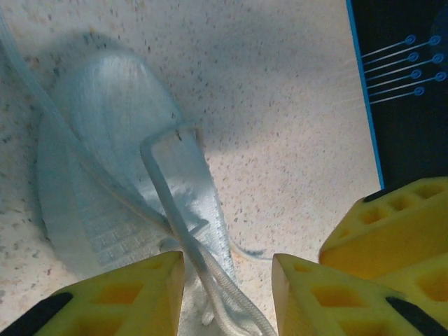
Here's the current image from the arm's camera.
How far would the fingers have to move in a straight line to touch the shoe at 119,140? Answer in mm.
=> 72 mm.
